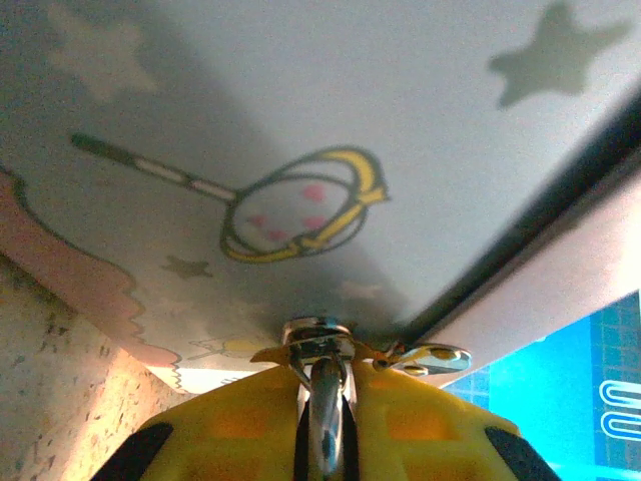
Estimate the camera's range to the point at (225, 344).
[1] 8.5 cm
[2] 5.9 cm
1
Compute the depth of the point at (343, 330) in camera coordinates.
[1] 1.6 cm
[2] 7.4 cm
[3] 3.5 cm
2
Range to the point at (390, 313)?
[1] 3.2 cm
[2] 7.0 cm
2
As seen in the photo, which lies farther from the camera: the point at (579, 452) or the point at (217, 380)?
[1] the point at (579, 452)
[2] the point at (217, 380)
1
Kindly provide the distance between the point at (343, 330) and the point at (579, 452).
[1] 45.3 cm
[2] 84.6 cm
2
